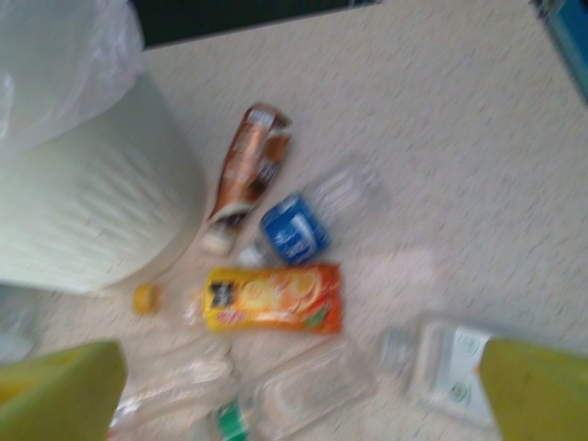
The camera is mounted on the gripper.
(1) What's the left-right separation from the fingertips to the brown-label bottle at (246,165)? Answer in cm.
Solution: 5.4 cm to the left
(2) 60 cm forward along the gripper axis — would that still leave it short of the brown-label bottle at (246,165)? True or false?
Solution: False
